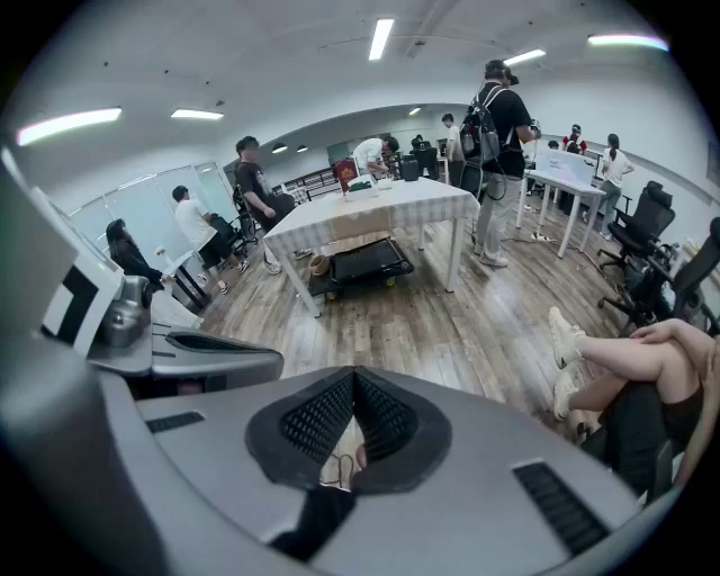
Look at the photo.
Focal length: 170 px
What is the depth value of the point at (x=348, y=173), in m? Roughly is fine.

1.2 m

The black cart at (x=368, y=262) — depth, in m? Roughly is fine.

1.5 m

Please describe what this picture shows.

A wide-angle view shows a bright indoor workspace with several people standing or sitting around tables and chairs, with grey and black equipment in the foreground.

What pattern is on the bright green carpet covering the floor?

The floor is wood-look planking, not green carpet.

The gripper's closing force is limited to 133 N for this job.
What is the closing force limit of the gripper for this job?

The closing force limit of the gripper is 133 N.

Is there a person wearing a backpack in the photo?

Yes, a person in the photo is wearing a backpack.

